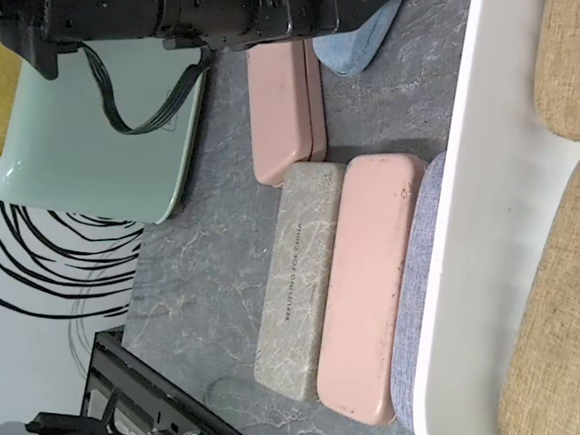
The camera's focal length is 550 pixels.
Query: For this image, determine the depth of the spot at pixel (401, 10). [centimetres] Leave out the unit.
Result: 41
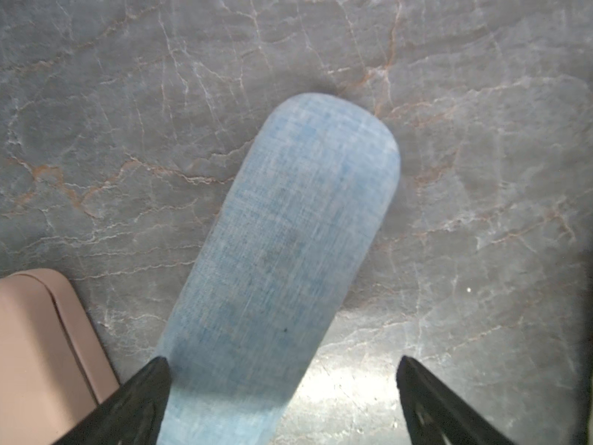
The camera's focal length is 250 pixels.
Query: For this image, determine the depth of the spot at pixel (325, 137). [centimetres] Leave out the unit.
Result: 9
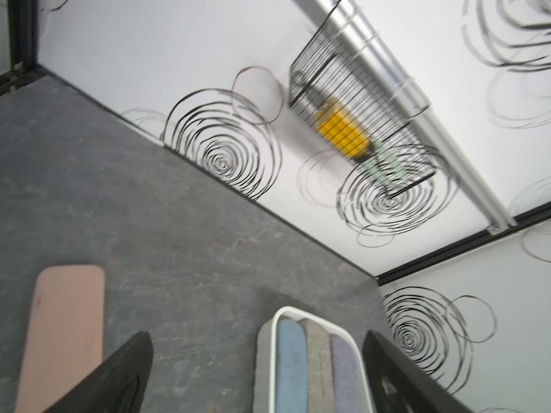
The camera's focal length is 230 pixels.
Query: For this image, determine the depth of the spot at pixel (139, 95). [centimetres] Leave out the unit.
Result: 50
